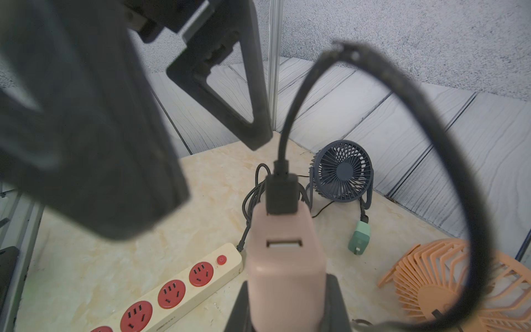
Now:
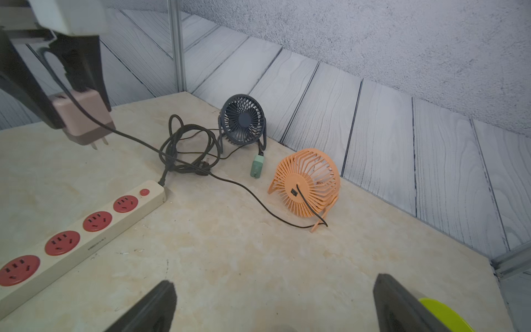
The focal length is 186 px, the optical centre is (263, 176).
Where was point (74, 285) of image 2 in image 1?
out of view
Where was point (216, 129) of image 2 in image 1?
[305, 176]
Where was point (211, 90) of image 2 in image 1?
[302, 129]
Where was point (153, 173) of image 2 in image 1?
[233, 228]
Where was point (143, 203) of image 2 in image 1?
[218, 276]
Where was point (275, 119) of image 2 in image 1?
[383, 167]
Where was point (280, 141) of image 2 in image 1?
[388, 195]
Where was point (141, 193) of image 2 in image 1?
[218, 261]
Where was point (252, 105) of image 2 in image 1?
[356, 153]
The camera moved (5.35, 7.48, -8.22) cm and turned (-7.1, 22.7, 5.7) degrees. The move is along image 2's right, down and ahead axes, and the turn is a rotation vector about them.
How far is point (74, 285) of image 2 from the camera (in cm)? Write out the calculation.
Same point in image 1: out of view, so can't triangulate
Depth ≈ 25.8 cm
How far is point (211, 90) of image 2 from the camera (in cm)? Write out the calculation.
Same point in image 1: (302, 129)
Lens distortion: small, but non-square pixels can throw off triangulation
Depth ≈ 71.5 cm
